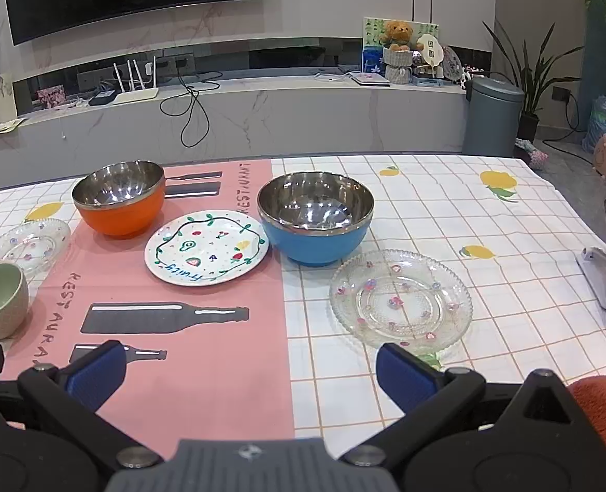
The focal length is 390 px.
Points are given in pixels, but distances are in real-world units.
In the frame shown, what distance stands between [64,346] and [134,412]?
0.365 feet

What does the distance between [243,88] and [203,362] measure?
53.19 inches

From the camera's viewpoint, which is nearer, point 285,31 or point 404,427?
point 404,427

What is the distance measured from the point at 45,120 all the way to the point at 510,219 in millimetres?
1672

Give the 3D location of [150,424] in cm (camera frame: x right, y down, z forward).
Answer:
(-11.4, 13.8, 25.8)

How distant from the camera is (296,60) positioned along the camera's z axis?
1.627 m

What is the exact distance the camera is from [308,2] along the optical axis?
144.3 cm

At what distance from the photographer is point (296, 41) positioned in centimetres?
157.7

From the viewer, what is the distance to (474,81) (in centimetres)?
140.9

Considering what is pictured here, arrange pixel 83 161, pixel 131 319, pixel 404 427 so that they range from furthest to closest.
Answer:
1. pixel 83 161
2. pixel 131 319
3. pixel 404 427

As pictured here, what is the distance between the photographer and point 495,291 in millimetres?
388

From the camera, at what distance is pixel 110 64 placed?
4.747ft

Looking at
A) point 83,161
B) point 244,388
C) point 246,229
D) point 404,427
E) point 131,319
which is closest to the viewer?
point 404,427

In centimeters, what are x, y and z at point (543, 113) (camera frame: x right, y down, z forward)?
(144.7, -77.6, 188.5)

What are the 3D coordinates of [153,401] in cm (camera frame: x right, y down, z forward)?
(-11.7, 12.5, 27.6)

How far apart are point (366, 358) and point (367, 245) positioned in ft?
0.537

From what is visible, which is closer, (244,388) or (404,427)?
(404,427)

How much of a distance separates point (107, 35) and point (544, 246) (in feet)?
5.768

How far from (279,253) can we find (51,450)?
1.276ft

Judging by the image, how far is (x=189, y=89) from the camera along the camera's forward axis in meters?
1.460

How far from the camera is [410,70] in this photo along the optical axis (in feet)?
5.119

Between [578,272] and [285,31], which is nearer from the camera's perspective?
[578,272]

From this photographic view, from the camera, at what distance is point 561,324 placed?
345 mm
